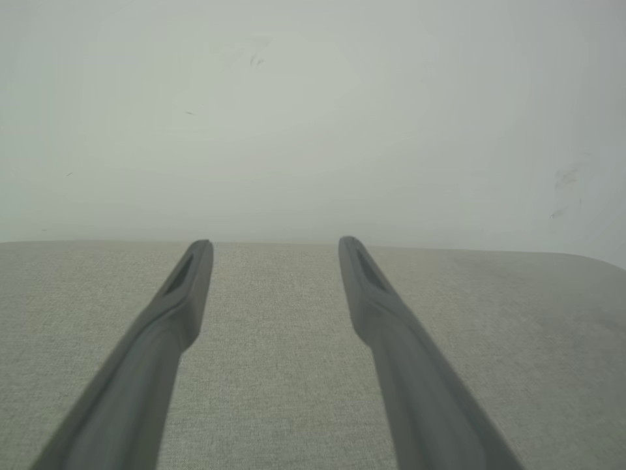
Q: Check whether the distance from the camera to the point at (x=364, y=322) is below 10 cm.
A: yep
